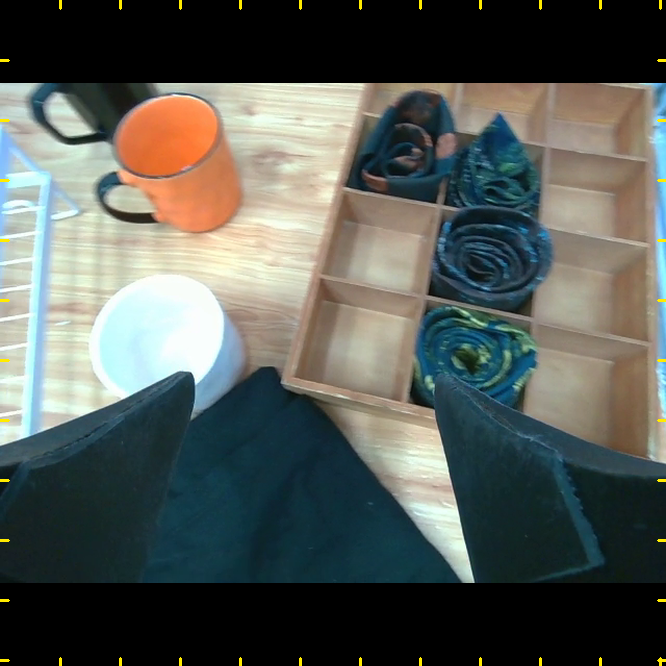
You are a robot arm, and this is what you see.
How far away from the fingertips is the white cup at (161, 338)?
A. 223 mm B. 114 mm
A
